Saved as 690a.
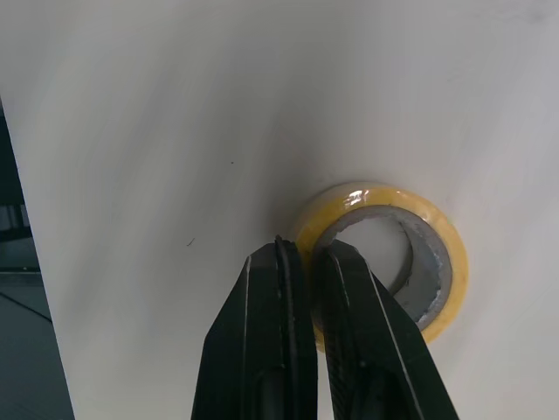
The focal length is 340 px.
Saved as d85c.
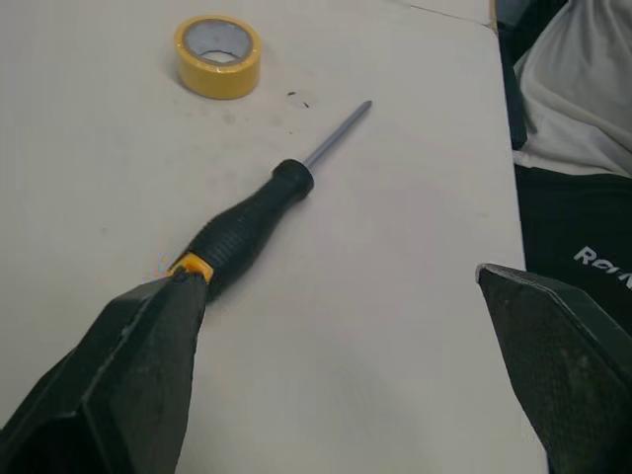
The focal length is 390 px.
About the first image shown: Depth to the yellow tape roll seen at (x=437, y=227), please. Around 3.7 inches.
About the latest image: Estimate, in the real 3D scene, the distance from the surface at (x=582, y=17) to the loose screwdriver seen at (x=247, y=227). Around 27.0 inches.
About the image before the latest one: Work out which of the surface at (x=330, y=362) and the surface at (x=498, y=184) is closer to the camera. The surface at (x=330, y=362).
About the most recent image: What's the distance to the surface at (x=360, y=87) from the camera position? Around 9.7 inches.
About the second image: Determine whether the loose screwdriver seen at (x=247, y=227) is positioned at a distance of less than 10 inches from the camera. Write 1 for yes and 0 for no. 1
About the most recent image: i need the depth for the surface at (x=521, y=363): Around 3.2 inches.
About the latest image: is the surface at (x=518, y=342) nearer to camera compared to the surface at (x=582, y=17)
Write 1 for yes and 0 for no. 1
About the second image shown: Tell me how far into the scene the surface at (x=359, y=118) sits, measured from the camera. Around 9.2 inches.
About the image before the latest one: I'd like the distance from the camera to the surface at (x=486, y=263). Around 3.9 inches.
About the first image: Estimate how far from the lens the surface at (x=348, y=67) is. Around 3.7 inches.
